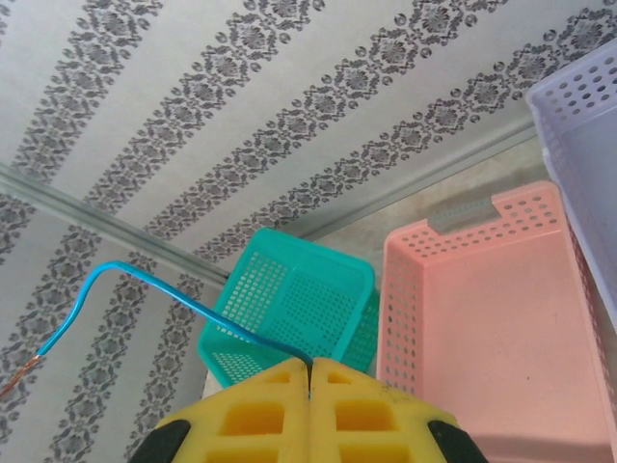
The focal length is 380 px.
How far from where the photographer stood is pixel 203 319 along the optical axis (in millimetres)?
956

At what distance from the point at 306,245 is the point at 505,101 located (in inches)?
13.84

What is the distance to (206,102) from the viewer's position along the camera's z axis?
57.3cm

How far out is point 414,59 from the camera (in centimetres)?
48.4

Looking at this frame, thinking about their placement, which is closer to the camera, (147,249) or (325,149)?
(325,149)

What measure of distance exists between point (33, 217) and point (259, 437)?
890 mm

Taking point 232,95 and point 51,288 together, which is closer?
point 232,95

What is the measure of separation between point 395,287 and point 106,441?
64.0cm

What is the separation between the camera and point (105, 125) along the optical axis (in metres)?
0.629

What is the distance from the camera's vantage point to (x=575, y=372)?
360 millimetres

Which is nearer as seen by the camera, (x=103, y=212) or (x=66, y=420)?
(x=66, y=420)

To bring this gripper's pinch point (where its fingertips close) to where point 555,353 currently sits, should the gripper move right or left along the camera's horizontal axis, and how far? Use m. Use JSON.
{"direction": "right", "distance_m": 0.248}

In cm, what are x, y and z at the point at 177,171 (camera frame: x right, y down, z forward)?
(-24.5, -12.0, 70.8)

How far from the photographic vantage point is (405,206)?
632mm

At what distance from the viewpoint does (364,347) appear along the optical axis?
0.507m

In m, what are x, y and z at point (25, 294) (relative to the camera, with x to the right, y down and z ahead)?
(-0.534, 0.111, 0.707)

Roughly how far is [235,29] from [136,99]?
0.686ft

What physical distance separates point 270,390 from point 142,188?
76.8 centimetres

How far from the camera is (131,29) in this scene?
0.486 meters

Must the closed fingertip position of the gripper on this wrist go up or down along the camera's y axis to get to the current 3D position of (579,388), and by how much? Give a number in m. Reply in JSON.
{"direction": "down", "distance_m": 0.108}

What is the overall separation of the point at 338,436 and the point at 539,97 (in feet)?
1.668

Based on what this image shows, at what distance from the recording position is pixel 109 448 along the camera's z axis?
0.718 m

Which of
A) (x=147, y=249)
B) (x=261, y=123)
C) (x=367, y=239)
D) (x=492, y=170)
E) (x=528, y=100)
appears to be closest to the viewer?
(x=528, y=100)

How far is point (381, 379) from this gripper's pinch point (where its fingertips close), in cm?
35.9

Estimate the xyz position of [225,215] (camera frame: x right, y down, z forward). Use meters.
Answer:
(-0.179, -0.043, 0.811)

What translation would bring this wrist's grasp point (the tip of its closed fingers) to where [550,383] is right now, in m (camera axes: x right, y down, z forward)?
(0.238, 0.110, 0.276)

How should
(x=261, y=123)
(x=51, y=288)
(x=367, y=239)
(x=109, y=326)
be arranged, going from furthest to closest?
(x=109, y=326) → (x=51, y=288) → (x=367, y=239) → (x=261, y=123)
